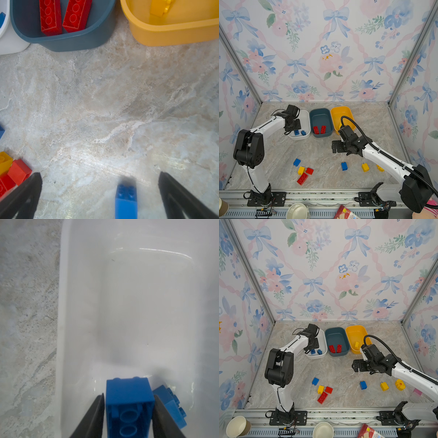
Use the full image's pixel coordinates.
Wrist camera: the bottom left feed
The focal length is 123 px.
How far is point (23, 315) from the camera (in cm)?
14.8
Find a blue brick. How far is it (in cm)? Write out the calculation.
Location: (130, 401)
Edges: (105, 407), (153, 407)
Span in pixels = 153 - 105 = 48 px
Actual span ~ 3.0 cm
Depth = focal length * actual span / span in pixels = 123 * 3.0 / 48 = 7.7 cm
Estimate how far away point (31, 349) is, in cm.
15.0
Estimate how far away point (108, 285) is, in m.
0.150
